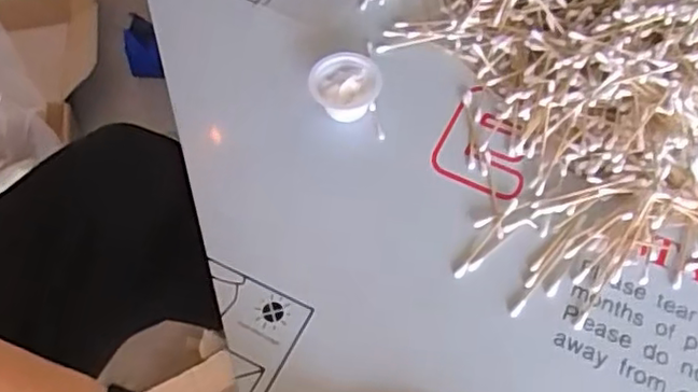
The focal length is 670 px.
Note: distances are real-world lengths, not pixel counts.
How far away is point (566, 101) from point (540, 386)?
203mm

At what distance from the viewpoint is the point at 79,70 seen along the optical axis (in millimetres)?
1177

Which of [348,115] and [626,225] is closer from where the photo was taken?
[626,225]

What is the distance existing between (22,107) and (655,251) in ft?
2.915

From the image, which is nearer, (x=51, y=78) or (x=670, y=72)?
(x=670, y=72)

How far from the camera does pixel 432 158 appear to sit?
0.499 metres

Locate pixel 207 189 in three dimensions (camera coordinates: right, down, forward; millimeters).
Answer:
(-114, -6, 536)

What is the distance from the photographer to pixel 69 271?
548 millimetres

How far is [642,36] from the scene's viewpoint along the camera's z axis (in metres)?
0.484

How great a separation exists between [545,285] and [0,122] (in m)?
0.851

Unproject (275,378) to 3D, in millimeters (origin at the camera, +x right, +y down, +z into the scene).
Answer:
(-46, 115, 419)

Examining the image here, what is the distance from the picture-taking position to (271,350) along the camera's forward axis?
429 millimetres

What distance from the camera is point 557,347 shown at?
42.8 centimetres

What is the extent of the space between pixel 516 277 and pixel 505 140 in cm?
11.1

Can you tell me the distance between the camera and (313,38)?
1.839 feet

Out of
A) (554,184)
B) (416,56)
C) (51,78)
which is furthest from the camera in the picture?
(51,78)

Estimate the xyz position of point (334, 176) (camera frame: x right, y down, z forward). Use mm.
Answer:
(-11, -15, 511)

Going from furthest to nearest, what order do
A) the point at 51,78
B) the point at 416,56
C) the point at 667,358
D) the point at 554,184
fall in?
the point at 51,78
the point at 416,56
the point at 554,184
the point at 667,358

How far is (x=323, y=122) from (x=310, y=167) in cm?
3.7

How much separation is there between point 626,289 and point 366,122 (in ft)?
0.725

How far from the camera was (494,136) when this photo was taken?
50.6 cm

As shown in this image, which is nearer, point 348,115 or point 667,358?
point 667,358

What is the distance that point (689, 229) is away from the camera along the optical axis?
0.458 m
